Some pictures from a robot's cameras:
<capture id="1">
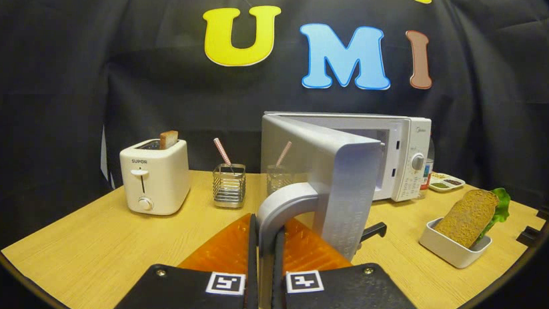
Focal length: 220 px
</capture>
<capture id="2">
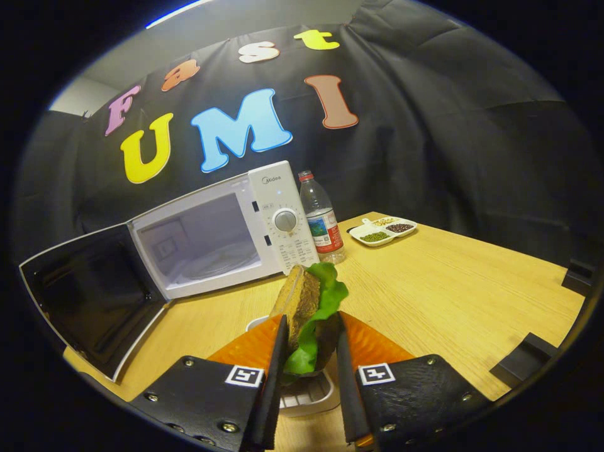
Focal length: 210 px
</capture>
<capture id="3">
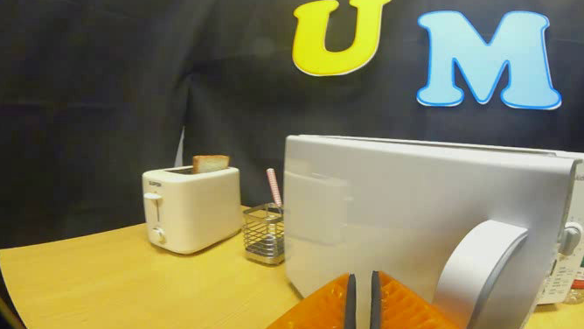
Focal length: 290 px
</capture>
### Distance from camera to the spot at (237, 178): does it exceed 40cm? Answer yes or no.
Yes.

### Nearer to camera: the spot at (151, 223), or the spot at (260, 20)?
The spot at (151, 223).

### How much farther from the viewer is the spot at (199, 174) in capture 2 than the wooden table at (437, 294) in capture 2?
About 45.3cm.

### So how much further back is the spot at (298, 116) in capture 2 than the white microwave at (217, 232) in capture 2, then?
About 23.0cm.

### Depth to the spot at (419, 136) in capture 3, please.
About 61.1cm.

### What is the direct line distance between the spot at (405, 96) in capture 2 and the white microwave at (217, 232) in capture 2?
About 88.3cm.

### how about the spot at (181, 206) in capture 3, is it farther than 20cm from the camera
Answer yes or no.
Yes.

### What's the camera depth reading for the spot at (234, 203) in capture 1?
About 50.0cm.

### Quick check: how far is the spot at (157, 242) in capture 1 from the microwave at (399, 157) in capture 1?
About 55.7cm.

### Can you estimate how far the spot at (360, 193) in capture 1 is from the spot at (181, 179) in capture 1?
About 47.4cm.

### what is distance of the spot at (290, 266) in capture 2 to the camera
About 39.6cm.

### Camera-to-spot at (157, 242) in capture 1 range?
About 33.3cm.

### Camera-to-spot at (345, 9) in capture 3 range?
About 71.7cm.

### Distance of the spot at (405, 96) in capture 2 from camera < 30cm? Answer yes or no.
No.

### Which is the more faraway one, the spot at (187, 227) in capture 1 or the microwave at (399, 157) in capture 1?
The microwave at (399, 157) in capture 1.

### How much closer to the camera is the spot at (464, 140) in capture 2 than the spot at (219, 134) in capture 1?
32.8cm.

